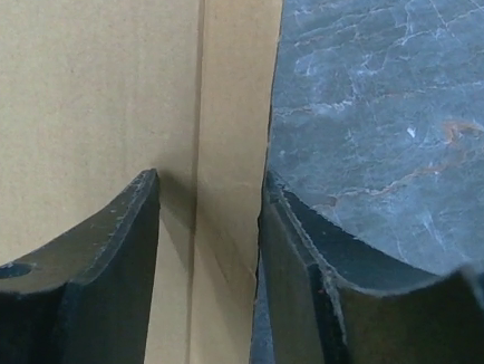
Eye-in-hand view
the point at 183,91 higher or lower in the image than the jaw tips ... higher
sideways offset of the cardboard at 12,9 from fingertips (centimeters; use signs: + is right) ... -5.5
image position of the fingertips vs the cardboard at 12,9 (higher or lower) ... lower
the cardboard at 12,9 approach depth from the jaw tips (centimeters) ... 2.9
